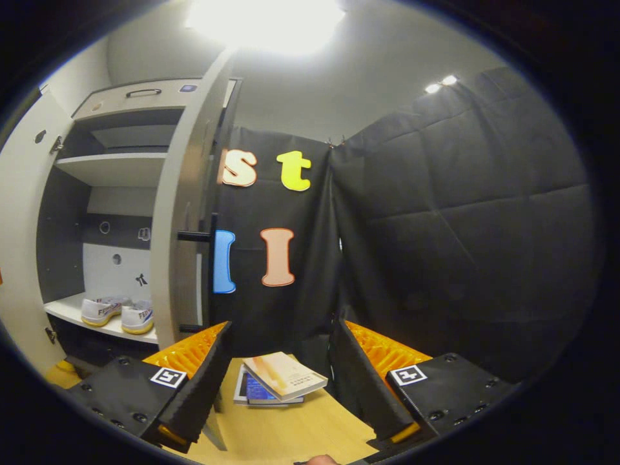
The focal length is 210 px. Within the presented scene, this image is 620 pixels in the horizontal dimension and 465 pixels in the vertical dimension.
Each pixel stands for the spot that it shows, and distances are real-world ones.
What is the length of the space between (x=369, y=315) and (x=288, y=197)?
29.91 inches

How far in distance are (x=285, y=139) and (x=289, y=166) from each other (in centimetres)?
21.8

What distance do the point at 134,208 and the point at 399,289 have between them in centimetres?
99.1

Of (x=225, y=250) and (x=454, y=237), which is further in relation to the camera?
(x=225, y=250)

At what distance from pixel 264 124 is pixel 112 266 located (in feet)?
3.648

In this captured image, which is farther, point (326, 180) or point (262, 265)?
point (326, 180)

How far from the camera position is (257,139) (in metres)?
1.031

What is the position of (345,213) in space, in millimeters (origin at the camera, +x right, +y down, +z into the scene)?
(183, -109, 1040)

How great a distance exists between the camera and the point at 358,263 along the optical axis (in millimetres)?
924

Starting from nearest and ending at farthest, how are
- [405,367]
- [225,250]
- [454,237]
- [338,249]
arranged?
[405,367]
[454,237]
[225,250]
[338,249]

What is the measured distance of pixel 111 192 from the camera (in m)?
0.455

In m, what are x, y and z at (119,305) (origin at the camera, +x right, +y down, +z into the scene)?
(-0.454, 0.203, 0.307)

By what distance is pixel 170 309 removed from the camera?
4.52 inches

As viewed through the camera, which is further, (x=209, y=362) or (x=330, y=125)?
(x=330, y=125)

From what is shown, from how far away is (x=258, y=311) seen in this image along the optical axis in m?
0.915

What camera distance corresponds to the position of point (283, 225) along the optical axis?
40.37 inches

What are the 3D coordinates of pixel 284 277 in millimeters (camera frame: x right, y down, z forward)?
(-123, 251, 994)

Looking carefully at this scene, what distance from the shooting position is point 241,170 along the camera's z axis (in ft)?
3.147

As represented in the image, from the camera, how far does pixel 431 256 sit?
1.937 ft

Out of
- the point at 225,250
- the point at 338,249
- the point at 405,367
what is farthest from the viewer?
the point at 338,249

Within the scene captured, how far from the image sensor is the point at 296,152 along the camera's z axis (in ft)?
3.673

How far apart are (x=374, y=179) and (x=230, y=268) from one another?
78.4cm

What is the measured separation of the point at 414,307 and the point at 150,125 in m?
1.074
